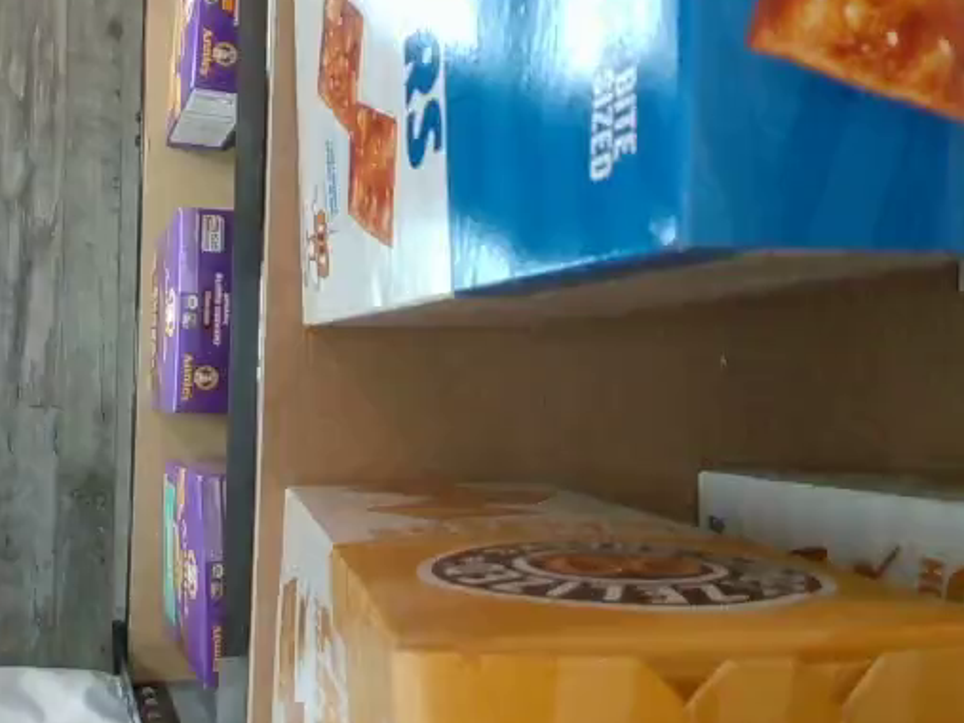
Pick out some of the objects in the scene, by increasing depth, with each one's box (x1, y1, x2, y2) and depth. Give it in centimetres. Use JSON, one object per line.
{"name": "purple snack box", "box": [152, 207, 232, 413], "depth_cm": 76.9}
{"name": "purple snack box", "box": [167, 464, 224, 689], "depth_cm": 77.6}

